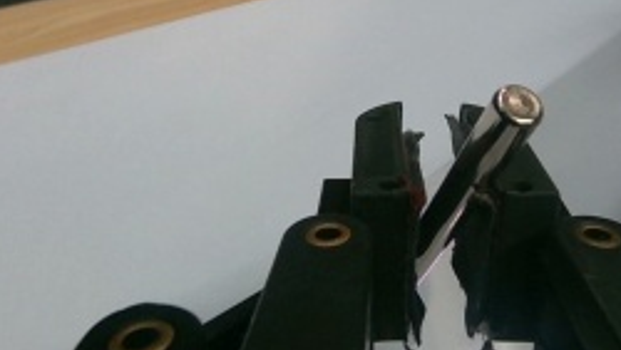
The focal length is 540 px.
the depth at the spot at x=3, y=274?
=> Around 8.0 in.
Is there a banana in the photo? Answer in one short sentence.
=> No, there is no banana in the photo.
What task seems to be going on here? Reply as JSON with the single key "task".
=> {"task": "grasping or holding an object between the gripper's jaws"}
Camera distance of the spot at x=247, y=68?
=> Around 10.8 in.
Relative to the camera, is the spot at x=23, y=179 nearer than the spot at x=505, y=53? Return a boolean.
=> True
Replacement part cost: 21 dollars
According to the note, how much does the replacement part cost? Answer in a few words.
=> 21 dollars
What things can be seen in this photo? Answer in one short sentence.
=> A black gripper with brass-coloured rings, a shiny metal rod, a pale flat surface and a strip of light wood-coloured surface are in view.
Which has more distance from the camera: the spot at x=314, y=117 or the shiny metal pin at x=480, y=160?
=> The spot at x=314, y=117.
